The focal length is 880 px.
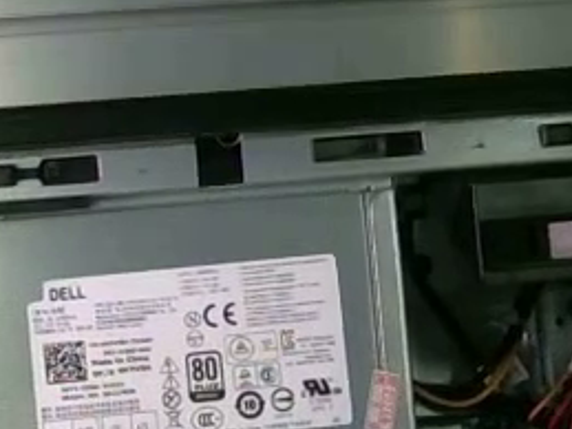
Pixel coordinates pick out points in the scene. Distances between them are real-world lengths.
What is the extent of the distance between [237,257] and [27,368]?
58mm

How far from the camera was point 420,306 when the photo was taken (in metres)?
0.377

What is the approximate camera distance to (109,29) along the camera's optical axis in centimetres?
37.3

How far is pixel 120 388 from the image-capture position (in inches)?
8.26

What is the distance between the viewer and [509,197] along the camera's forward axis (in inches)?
9.12

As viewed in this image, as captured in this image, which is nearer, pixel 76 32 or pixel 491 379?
pixel 491 379

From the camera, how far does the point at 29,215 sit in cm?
20.8

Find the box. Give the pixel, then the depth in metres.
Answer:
(157, 357), 0.212 metres

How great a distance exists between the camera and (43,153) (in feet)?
0.661

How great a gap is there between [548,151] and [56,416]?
0.136 meters

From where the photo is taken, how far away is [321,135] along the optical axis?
0.213 meters

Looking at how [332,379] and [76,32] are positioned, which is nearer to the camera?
[332,379]

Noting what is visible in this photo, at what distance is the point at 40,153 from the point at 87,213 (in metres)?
0.019

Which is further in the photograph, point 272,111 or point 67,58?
point 67,58

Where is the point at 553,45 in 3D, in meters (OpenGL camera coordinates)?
(0.116, 0.074, -0.405)

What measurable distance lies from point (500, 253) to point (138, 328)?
3.67 inches

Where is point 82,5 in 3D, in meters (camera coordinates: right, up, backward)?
(-0.088, 0.091, -0.372)

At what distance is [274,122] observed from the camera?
0.211 metres
